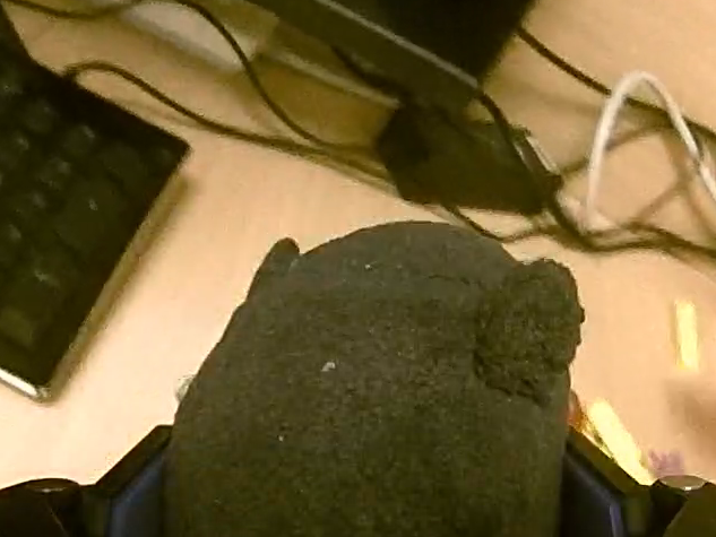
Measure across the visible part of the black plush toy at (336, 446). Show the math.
Physical span: about 5.4 cm
Opposite edges: (174, 428), (560, 472)
Span in pixels = sqrt((560 - 174)^2 + (472 - 428)^2) = 388 px
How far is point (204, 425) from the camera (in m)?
0.113
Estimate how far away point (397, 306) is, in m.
0.113
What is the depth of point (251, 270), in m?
0.382
